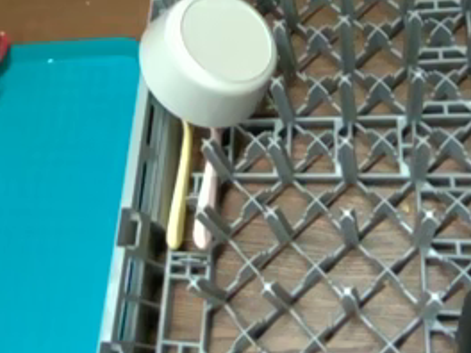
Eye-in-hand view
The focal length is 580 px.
Could you tell me whether the white bowl near <206, 41> would fit into a gap 7 centimetres wide?
a) Yes b) No
b) No

Of the two, the white bowl near <206, 41> and the teal tray, which is closest to the camera?
a) the white bowl b) the teal tray
a) the white bowl

